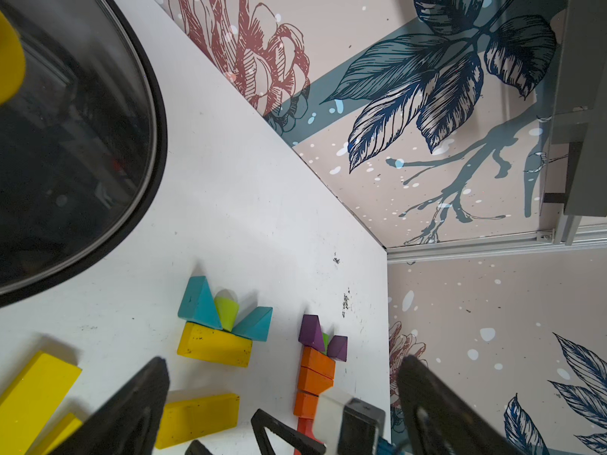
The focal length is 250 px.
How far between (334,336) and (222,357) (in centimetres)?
28.9

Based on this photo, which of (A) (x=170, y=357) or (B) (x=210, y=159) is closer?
(A) (x=170, y=357)

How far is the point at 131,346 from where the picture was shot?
21.9cm

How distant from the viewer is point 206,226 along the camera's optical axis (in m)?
0.303

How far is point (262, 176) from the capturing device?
404mm

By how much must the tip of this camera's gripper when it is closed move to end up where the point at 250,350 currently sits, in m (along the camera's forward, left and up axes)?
(0.219, 0.058, -0.094)

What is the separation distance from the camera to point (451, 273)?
812 millimetres

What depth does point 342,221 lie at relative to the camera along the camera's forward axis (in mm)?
630

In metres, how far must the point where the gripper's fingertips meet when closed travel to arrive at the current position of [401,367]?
0.044

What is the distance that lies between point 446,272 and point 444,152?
427 mm

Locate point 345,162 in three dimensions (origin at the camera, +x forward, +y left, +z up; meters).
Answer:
(0.566, -0.090, 0.133)

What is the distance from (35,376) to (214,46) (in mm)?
399

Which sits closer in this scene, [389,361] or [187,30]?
[187,30]

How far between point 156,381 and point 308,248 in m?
0.405

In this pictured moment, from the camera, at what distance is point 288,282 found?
0.421m

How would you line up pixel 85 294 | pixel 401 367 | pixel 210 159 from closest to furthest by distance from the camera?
pixel 401 367, pixel 85 294, pixel 210 159

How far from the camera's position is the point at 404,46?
359mm

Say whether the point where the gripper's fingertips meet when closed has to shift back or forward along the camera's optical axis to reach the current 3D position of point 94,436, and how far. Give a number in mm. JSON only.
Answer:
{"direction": "back", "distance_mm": 38}

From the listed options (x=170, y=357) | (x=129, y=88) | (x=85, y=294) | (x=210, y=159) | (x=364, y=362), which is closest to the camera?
(x=129, y=88)

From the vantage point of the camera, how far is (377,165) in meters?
0.572

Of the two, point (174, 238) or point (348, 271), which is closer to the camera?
point (174, 238)

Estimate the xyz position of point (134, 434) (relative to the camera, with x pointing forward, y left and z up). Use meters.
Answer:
(0.074, 0.052, -0.059)

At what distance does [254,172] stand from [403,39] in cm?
26.5

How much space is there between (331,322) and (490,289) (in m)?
0.501

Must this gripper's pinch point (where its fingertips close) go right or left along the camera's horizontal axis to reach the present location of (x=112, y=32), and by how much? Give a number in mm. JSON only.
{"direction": "left", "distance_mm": 98}

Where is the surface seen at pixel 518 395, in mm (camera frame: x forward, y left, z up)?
(623, -476, -353)

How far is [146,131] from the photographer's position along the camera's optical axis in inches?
5.53
